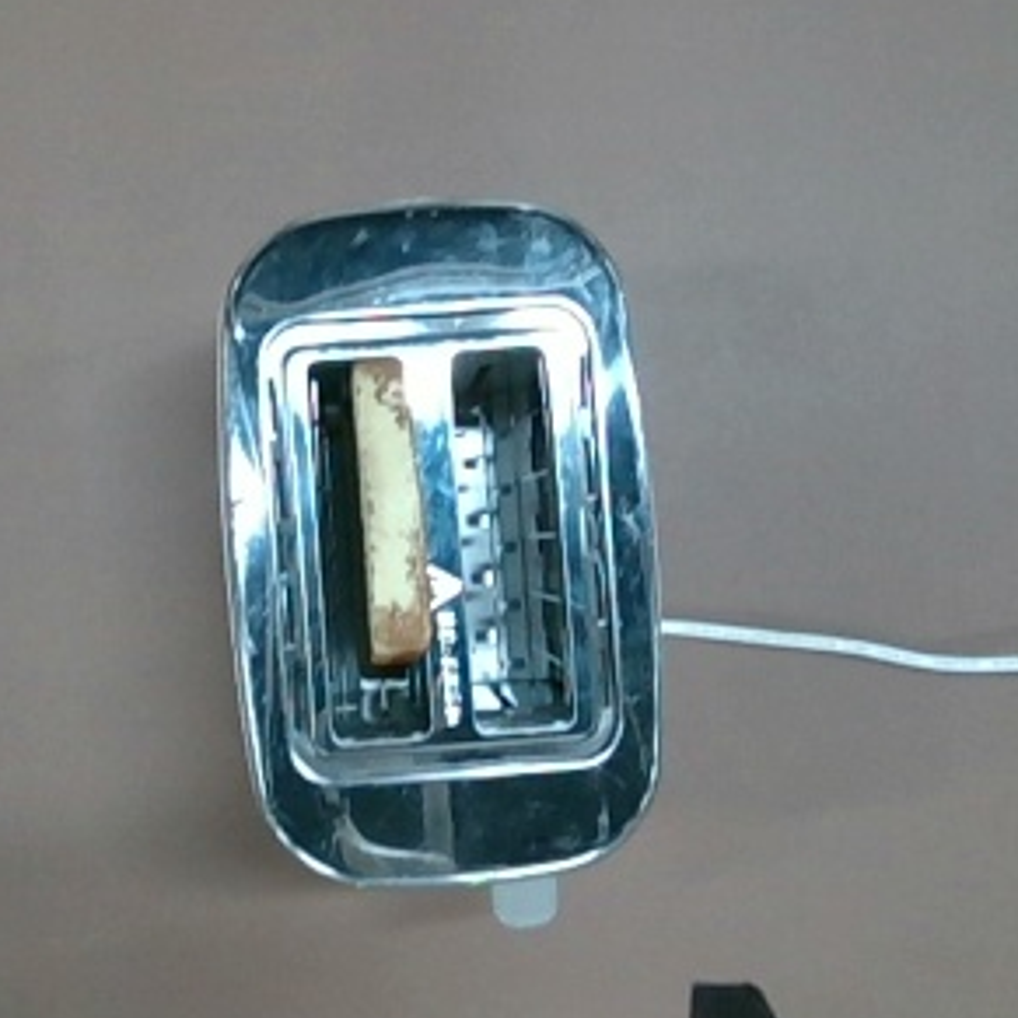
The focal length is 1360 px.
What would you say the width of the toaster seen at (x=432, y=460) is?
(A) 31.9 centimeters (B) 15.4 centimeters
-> B
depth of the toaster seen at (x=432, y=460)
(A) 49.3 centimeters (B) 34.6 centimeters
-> A
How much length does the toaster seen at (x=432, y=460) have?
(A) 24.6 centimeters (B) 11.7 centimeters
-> A
